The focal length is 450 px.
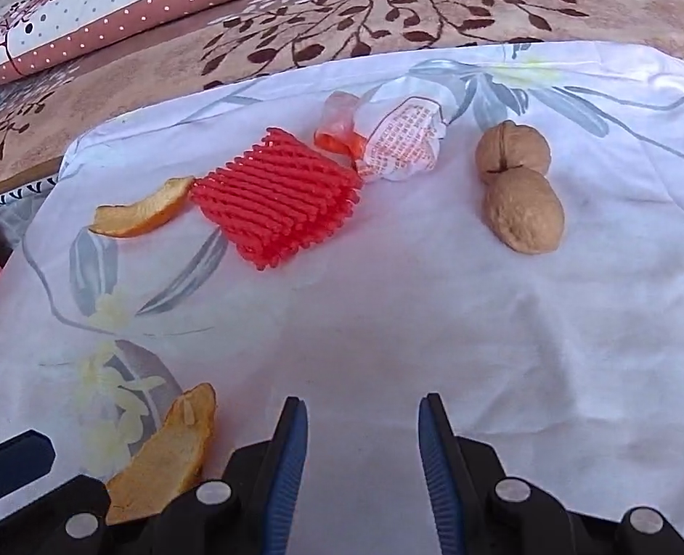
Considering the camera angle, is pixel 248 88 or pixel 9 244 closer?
pixel 248 88

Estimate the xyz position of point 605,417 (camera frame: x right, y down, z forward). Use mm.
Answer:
(86, 45, 123)

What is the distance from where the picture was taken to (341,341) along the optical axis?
168 mm

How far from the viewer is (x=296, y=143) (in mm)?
226

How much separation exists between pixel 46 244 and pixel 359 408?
25.7cm

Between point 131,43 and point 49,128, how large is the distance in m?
0.173

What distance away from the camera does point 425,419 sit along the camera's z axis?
4.30 inches

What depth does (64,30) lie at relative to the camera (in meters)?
0.489

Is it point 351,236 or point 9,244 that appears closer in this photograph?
point 351,236

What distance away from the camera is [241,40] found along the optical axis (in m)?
0.379

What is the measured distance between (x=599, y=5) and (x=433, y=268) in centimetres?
33.9

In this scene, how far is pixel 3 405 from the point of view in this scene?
0.186m

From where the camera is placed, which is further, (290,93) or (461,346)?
(290,93)

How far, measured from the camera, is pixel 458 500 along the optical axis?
0.245 ft

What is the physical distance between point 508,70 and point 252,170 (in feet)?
0.566

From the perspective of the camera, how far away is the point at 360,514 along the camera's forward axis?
0.126 metres

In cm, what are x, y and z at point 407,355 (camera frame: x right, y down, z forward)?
(2.4, 2.8, 15.8)

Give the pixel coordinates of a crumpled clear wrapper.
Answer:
(395, 139)
